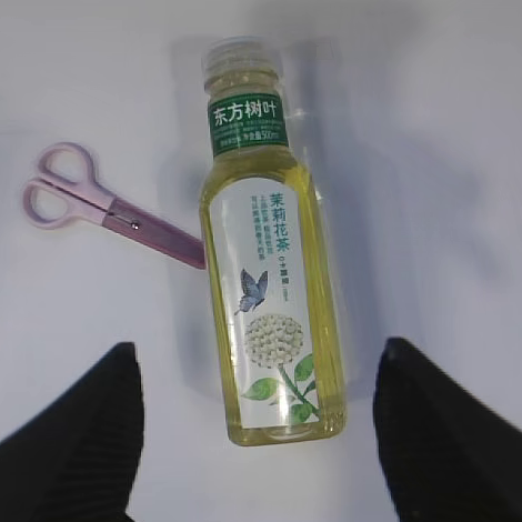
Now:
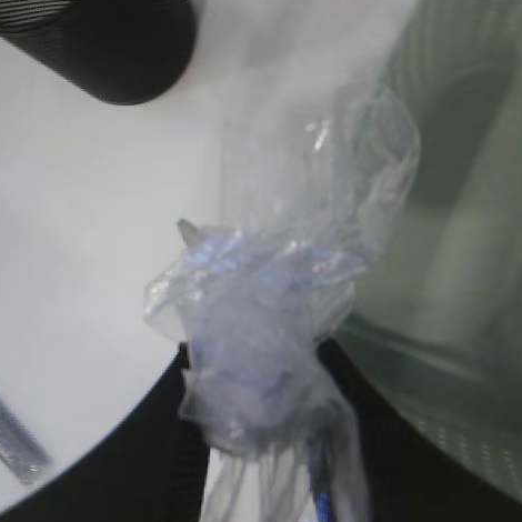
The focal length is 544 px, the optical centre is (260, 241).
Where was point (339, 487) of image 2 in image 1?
on the gripper
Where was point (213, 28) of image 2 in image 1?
out of view
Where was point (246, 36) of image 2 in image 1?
out of view
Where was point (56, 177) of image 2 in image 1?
out of view
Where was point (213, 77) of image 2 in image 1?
out of view
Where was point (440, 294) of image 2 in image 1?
out of view
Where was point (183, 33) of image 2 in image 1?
out of view
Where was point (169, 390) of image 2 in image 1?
on the gripper
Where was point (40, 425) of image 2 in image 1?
out of view
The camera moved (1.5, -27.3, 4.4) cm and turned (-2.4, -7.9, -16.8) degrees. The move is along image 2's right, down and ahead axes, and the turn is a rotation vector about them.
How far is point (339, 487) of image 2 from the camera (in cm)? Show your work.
In image 1: it moves with the camera, so can't triangulate
Estimated depth ≈ 8.8 cm
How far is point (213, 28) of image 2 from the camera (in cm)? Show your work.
In image 1: out of view, so can't triangulate
Estimated depth ≈ 30.4 cm
